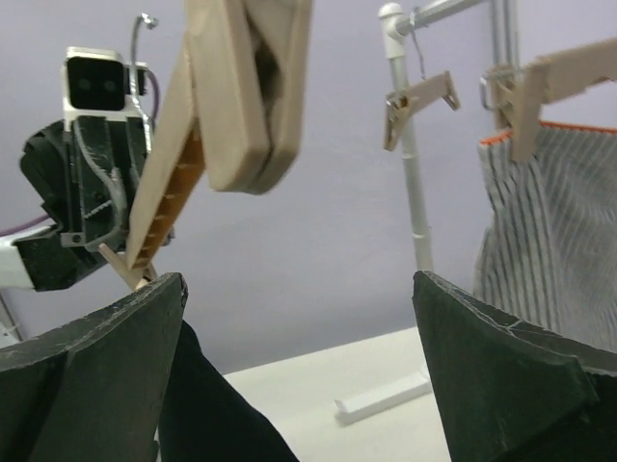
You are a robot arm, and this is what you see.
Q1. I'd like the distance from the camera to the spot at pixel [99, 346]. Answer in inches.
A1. 3.4in

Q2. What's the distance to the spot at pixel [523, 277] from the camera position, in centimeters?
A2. 29.5cm

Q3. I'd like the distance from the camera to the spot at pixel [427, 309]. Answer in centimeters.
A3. 13.3cm

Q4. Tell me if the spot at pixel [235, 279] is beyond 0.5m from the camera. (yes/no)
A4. yes

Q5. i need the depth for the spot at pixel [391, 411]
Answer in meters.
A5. 0.635m

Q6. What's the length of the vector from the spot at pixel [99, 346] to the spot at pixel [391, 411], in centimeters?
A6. 62.8cm

